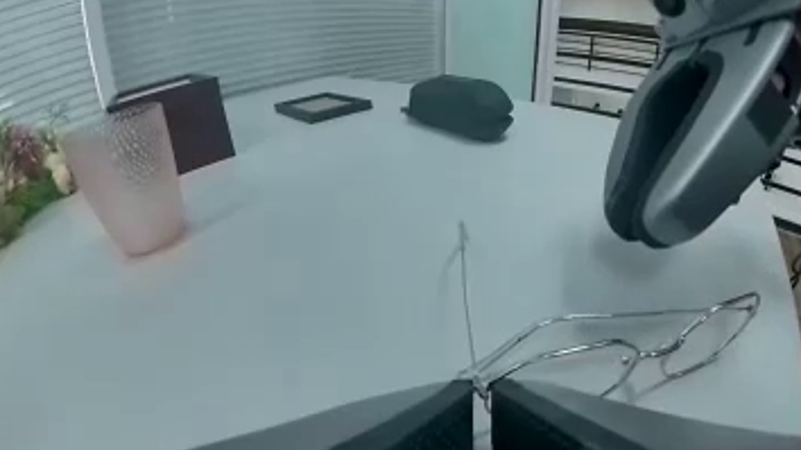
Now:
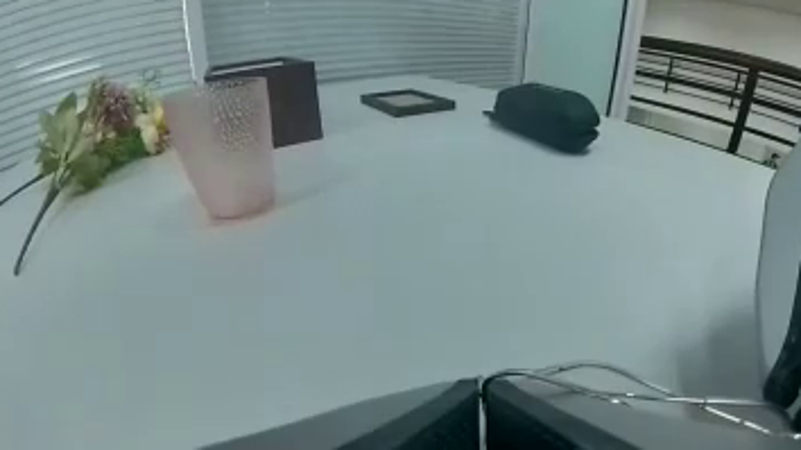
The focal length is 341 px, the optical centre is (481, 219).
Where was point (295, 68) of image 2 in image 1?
[200, 86]
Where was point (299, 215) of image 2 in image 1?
[214, 241]
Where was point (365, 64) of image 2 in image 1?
[281, 70]
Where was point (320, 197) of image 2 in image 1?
[234, 219]
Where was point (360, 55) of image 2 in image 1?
[276, 61]
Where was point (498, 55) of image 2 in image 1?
[417, 48]
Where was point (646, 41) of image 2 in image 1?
[564, 22]
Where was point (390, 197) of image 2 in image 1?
[305, 210]
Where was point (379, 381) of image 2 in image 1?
[301, 399]
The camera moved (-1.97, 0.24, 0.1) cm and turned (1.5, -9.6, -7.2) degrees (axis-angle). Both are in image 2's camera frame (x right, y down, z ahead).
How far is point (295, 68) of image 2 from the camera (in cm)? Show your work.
In image 1: (200, 86)
Lens distortion: too large to triangulate
Depth ≈ 34.7 cm
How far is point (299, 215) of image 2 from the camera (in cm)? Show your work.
In image 1: (214, 241)
Lens distortion: too large to triangulate
Depth ≈ 24.4 cm
